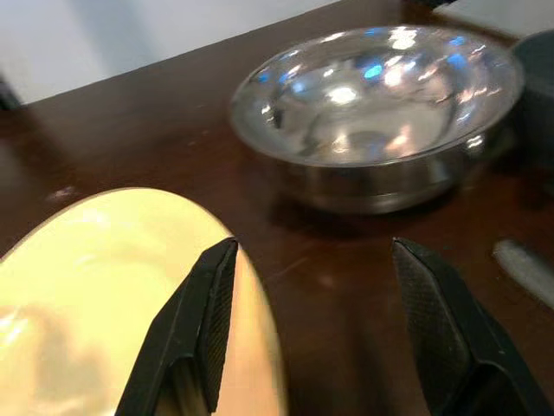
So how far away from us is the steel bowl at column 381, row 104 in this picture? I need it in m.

0.231 metres

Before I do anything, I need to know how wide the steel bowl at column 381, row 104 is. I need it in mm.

131 millimetres

